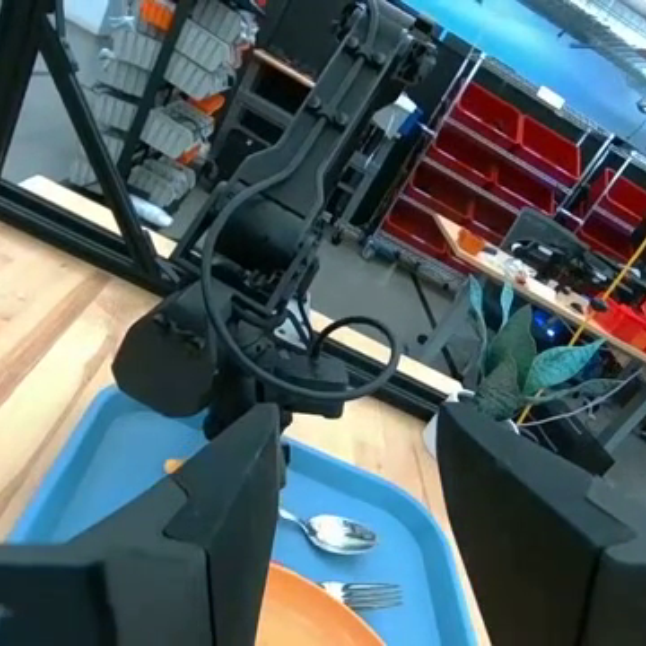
[request] Lining up with the fork @ (363, 594) — what's the left/right and up/down move for the gripper (cm)? Digits only. Use signs: + is right and down.
[reply] (3.7, 29.6)
[request] For pointing straight at the spoon @ (336, 535), is the needed shift up or down in the camera frame?
[reply] down
[request] What's the sideways correction so the jaws line up with the plate @ (304, 618) (cm)? Digits only. Use signs: + is right.
[reply] -0.9
[request] How far does the arm still need to advance before the fingertips are even with the plate @ (304, 618) (cm)? Digits only.
[reply] 20.2
